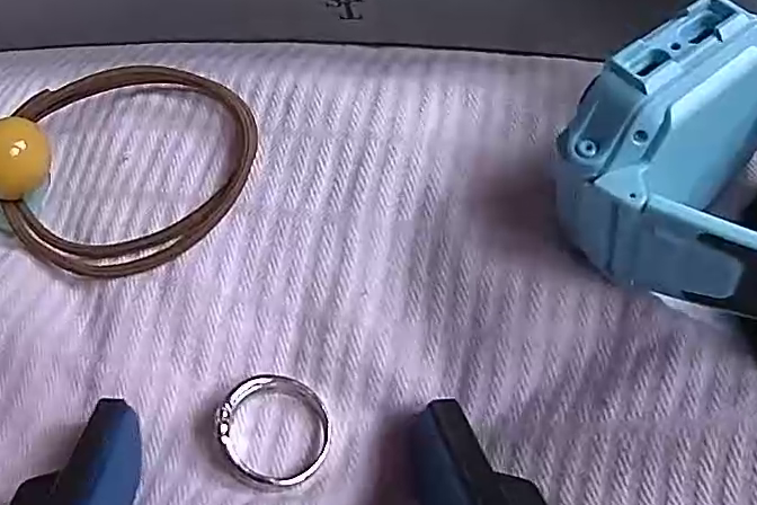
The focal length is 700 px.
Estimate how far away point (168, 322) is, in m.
0.126
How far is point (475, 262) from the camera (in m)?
0.118
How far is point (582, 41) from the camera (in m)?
0.135
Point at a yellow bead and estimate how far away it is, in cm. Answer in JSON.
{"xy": [9, 151], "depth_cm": 13.9}
